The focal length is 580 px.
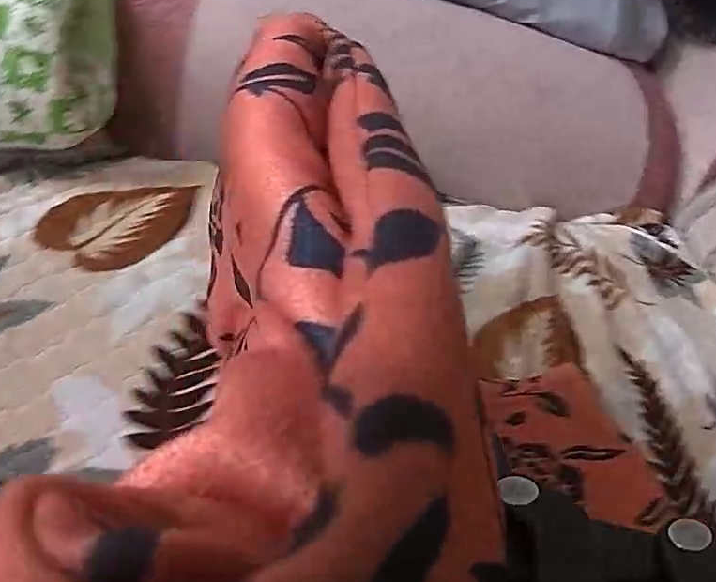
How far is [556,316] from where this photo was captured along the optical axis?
0.52 meters

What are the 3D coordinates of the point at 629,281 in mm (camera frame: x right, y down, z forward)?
(308, -6, 605)

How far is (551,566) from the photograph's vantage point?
0.226ft

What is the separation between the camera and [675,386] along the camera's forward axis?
1.530ft

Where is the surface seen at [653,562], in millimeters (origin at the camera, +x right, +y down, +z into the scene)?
(45, 43, 73)

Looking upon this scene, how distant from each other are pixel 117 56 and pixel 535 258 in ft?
1.64

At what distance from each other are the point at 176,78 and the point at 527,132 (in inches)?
16.83

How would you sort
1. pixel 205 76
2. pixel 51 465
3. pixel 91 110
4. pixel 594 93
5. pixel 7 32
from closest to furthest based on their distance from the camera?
pixel 51 465, pixel 7 32, pixel 91 110, pixel 205 76, pixel 594 93

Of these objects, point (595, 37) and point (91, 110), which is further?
point (595, 37)

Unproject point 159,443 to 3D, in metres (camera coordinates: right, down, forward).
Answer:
(-0.116, 0.091, 0.317)

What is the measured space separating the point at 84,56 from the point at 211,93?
0.489 ft

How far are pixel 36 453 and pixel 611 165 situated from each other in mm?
746

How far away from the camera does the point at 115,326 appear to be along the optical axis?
37.5 centimetres

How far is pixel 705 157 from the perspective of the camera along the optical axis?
2.535 feet

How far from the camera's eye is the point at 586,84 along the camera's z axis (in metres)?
0.71

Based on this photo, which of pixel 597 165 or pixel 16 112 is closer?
pixel 16 112

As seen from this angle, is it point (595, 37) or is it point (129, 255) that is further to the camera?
point (595, 37)

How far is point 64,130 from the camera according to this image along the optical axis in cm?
45.6

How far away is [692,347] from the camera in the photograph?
520 millimetres

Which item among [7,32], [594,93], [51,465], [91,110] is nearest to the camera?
[51,465]

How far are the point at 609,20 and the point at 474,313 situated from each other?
1.799 ft

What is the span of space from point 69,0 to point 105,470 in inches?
16.69

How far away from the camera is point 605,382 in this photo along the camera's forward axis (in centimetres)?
46.0
